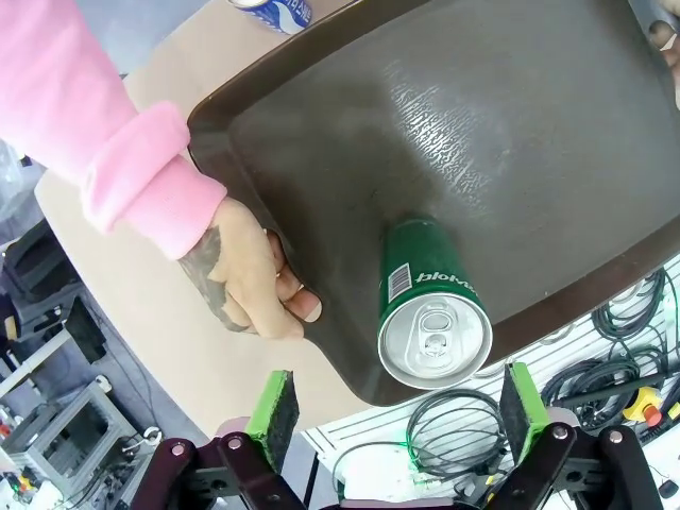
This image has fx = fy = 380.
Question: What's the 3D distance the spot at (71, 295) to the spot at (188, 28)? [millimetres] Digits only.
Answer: 1797

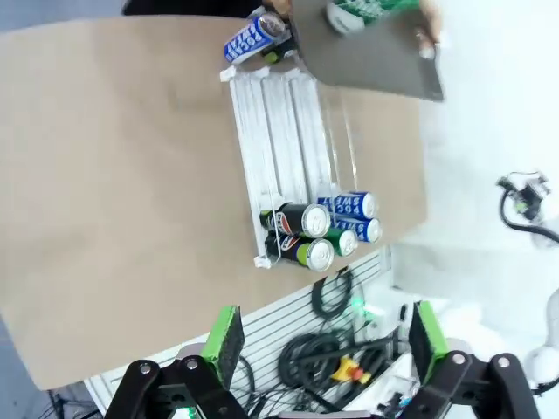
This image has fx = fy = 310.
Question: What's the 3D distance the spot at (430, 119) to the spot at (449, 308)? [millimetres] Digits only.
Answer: 1344

